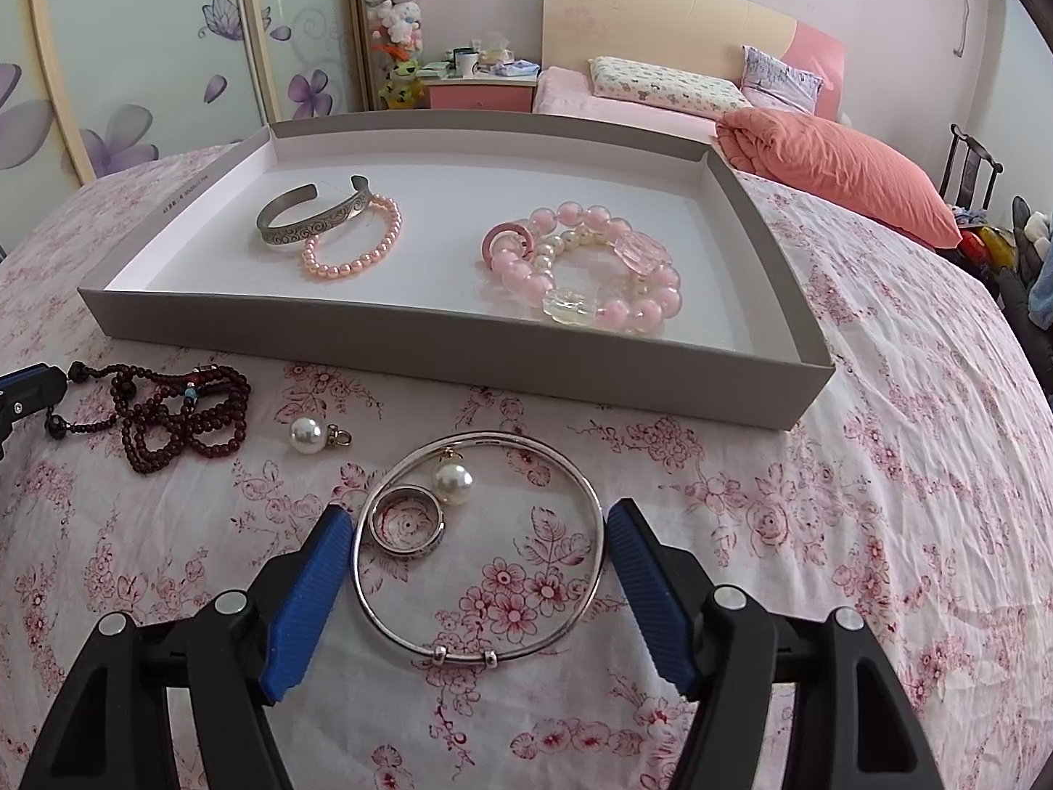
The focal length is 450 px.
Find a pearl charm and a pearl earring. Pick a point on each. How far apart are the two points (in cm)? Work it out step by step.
Pearl charm: at (451, 477), depth ≈ 12.5 cm
Pearl earring: at (310, 434), depth ≈ 13.0 cm
Difference across the image ≈ 4.5 cm
Depth difference = 13.0 − 12.5 = 0.5 cm
Total distance = √(difference across the image² + depth difference²) = √(4.5² + 0.5²) = 4.5 cm
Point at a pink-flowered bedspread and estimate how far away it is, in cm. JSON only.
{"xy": [576, 749], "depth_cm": 8.2}
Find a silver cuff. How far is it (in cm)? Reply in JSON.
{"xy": [306, 228], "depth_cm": 19.8}
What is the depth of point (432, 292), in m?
0.180
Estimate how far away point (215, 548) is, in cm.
11.4
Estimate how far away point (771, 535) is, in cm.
11.3
